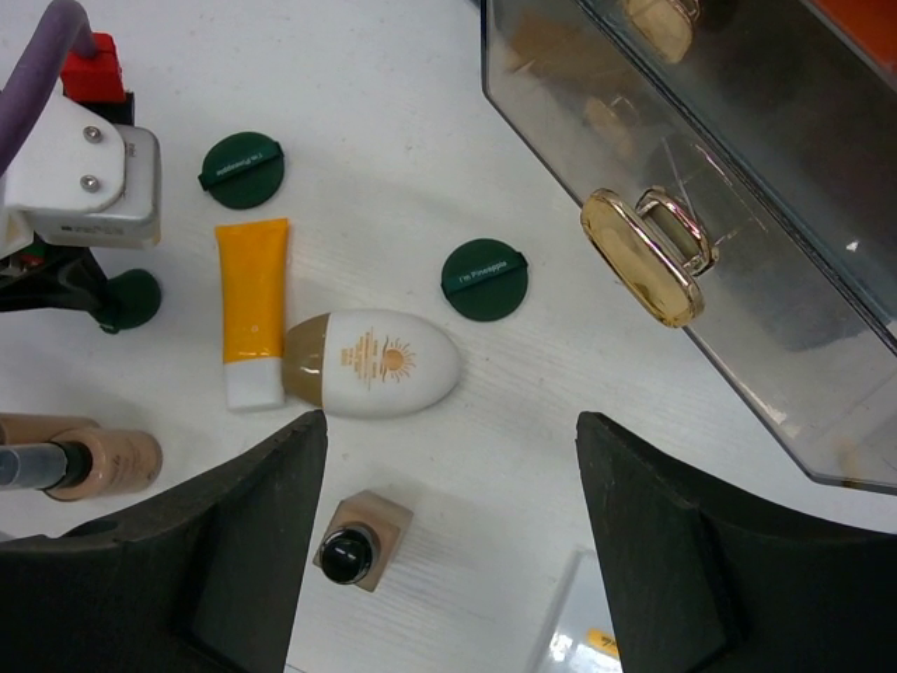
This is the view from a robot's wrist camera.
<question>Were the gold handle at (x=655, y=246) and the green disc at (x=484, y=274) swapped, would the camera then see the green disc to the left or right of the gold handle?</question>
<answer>right</answer>
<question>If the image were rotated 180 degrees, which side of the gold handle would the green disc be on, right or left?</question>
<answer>right</answer>
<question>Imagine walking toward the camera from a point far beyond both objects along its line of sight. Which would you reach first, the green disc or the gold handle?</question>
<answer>the green disc</answer>
